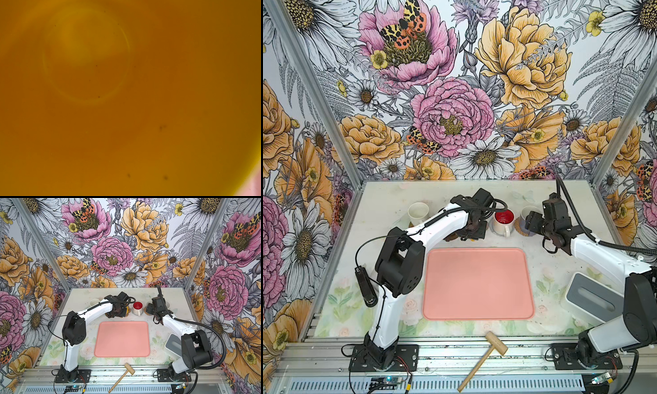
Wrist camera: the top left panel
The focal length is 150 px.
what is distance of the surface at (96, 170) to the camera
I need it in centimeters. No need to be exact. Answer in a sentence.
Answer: Its depth is about 7cm.
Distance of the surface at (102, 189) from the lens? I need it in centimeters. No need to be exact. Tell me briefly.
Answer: 6cm, roughly.
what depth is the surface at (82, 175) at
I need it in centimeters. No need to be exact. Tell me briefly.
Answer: Maybe 7cm.
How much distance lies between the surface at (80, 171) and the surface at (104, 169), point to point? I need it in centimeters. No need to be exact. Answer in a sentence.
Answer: The distance is about 1cm.
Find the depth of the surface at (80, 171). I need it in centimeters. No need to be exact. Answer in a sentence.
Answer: The depth is 7cm.
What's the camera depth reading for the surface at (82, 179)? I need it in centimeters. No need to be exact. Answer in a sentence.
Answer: The camera is 6cm from the surface at (82, 179).
